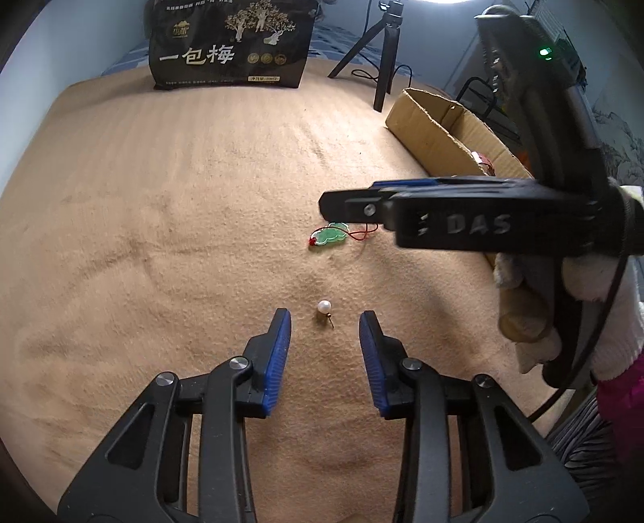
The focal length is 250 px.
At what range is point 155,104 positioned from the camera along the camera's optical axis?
22.2 centimetres

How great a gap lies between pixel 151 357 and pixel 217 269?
0.071 m

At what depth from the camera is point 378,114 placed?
32.5 cm

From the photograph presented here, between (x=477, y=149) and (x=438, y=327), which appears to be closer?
(x=438, y=327)

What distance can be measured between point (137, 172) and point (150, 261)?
96 millimetres

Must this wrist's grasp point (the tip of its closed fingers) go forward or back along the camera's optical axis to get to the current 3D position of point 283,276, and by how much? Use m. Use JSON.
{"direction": "forward", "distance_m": 0.028}

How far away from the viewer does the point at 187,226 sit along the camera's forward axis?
0.514 ft

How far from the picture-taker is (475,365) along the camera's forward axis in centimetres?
15.9

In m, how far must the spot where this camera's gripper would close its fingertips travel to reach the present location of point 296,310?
0.025

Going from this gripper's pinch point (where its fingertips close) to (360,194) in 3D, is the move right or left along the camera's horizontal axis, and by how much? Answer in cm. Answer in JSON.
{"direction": "right", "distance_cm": 1.9}

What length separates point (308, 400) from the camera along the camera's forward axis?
0.125m

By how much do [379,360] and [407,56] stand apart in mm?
2074

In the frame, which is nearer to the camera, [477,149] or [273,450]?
[273,450]

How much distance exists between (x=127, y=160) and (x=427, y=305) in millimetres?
297

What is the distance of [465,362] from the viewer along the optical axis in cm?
15.9

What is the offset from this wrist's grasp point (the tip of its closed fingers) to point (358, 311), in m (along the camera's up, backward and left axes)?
(-0.003, -0.029, -0.023)

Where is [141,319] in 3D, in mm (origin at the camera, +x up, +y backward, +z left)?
(-40, -118, 111)

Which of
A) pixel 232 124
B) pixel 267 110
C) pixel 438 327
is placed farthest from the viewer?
pixel 267 110

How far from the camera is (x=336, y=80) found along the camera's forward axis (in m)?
0.370

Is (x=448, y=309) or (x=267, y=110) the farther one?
(x=267, y=110)

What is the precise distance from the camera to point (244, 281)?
150mm

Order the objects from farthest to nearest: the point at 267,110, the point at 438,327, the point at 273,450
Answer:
the point at 267,110, the point at 438,327, the point at 273,450

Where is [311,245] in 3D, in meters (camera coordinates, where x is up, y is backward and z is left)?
(0.006, -0.174, 0.008)

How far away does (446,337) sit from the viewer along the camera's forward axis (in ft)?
0.545

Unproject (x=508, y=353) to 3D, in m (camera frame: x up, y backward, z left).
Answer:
(-0.095, -0.173, -0.176)

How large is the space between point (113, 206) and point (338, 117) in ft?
0.893

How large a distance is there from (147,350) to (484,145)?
0.480m
